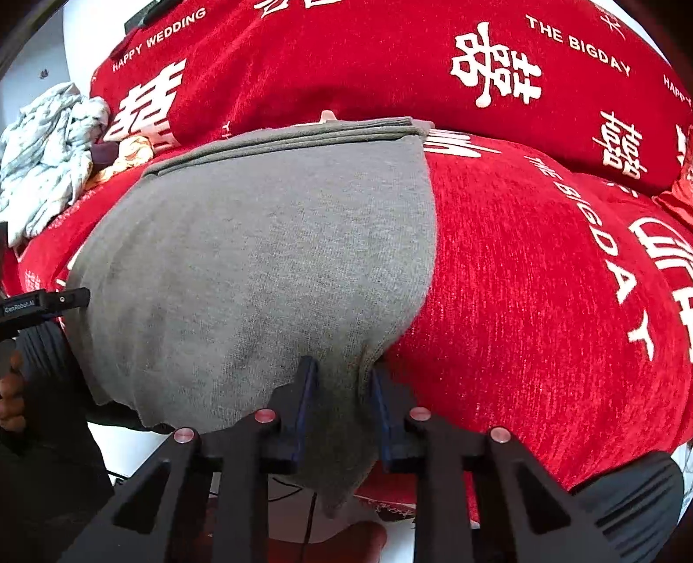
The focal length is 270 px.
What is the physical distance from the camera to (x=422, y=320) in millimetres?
120

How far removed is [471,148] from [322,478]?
367 mm

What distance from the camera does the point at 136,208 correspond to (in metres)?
0.240

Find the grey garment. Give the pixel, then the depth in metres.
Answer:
(268, 260), 0.149 metres

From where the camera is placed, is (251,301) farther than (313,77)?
No

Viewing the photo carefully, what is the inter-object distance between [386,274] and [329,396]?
0.063m

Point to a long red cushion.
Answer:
[391,63]

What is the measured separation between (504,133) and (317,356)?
0.514m

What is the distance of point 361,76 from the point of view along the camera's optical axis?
387 mm

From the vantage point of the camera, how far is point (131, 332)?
142 mm

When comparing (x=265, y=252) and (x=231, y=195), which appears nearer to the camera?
(x=265, y=252)

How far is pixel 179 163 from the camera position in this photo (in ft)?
1.018

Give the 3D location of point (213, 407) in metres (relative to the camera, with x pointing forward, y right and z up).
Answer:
(0.116, -0.068, -0.064)

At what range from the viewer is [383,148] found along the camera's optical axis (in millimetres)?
237

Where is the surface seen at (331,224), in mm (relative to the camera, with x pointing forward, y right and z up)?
(160, -9, 34)

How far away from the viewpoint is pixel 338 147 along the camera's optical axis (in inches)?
10.01

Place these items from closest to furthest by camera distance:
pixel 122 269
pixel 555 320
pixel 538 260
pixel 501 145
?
pixel 555 320 < pixel 538 260 < pixel 122 269 < pixel 501 145

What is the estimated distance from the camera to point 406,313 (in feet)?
0.397

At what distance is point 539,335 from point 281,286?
0.136 meters
